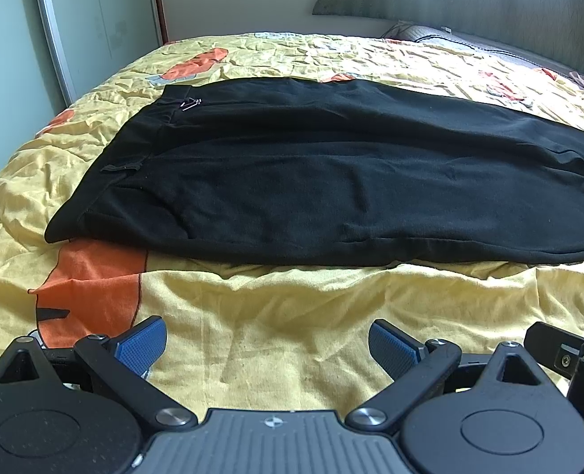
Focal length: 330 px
The real-world distance between the surface at <511, 296> and the surface at <187, 172> is approximately 26 cm.
From the lens, the surface at <187, 172> is about 26 cm away.
In camera coordinates, the surface at <333, 157> has a depth of 28 cm.
In this image, the surface at <188, 223> is behind the surface at <511, 296> by roughly 4 cm.
From the lens, the surface at <142, 116> is about 35 cm away.
The surface at <290, 228> has a depth from the camera of 22 cm.
A string stretched from the surface at <188, 223> to the surface at <7, 249> would measure 17 cm.
